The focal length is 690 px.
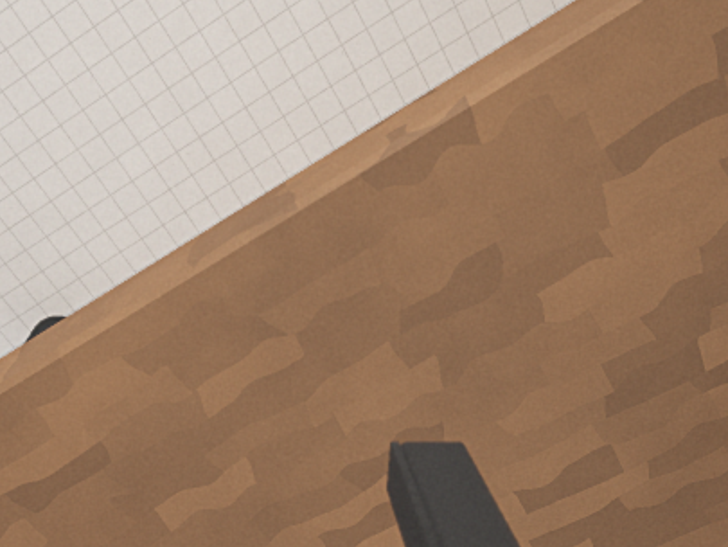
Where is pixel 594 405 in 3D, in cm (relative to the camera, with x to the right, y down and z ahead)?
(6.2, 3.6, 19.8)

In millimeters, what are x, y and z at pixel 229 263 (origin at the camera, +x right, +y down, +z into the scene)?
(-33, -3, 165)

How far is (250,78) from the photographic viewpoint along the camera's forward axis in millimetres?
940

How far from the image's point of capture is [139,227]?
97.4 cm

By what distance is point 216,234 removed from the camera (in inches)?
7.05

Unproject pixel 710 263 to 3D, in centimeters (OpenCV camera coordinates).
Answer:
(8.6, -0.2, 19.0)

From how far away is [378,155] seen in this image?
16.5 cm

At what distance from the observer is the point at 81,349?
0.165 m

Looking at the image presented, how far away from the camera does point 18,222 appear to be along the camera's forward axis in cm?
93.8

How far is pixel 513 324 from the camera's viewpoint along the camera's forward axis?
185 millimetres

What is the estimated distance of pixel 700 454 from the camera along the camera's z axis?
21.0 cm

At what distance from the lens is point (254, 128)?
37.88 inches
